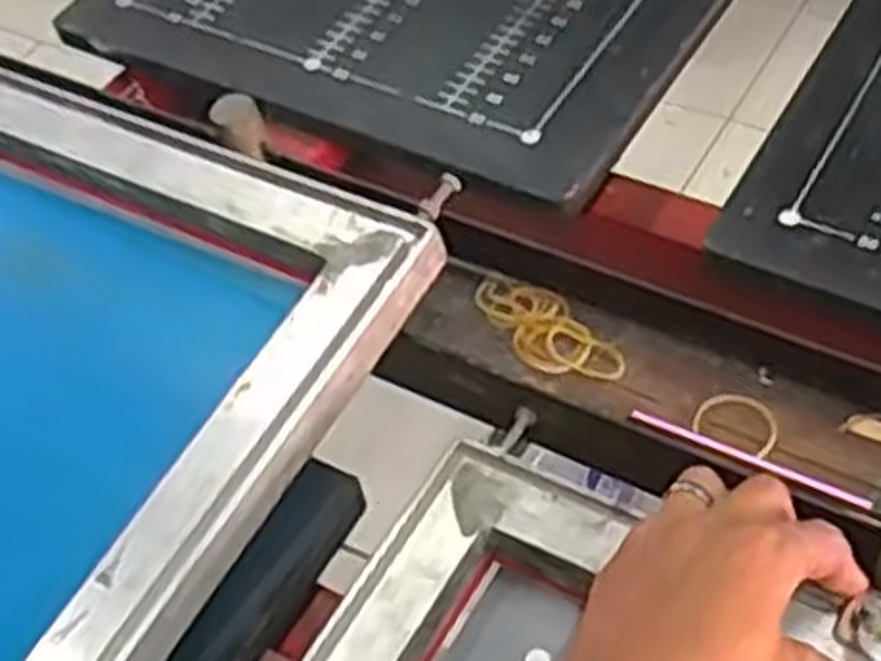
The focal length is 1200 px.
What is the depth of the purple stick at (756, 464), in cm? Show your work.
Endpoints: (630, 414), (880, 512)
Actual size: about 12.3 cm
Apparent size = sqrt((880 - 630)^2 + (512 - 414)^2) = 269 px
Depth = focal length * actual size / apparent size = 1200 * 12.3 / 269 = 54.9 cm
